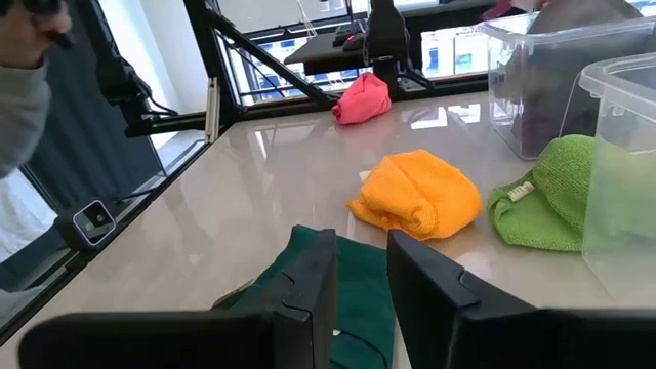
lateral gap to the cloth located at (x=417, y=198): 3 inches to the right
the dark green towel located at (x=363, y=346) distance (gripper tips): 6 inches
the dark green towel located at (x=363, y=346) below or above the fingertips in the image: below
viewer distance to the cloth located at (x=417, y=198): 12 inches
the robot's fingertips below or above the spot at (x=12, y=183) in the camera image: below
